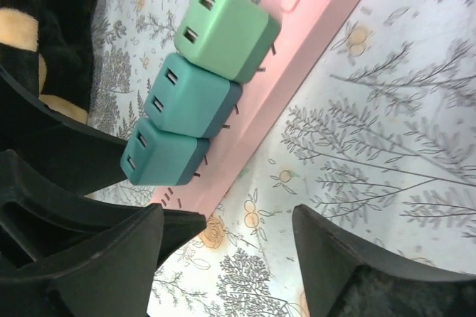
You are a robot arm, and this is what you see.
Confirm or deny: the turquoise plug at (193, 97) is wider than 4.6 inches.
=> no
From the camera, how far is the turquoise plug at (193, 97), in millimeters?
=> Depth: 172 millimeters.
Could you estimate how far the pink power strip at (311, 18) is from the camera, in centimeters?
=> Roughly 16.5 centimeters.
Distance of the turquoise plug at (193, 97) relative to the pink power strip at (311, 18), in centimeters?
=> That's roughly 7.7 centimeters.
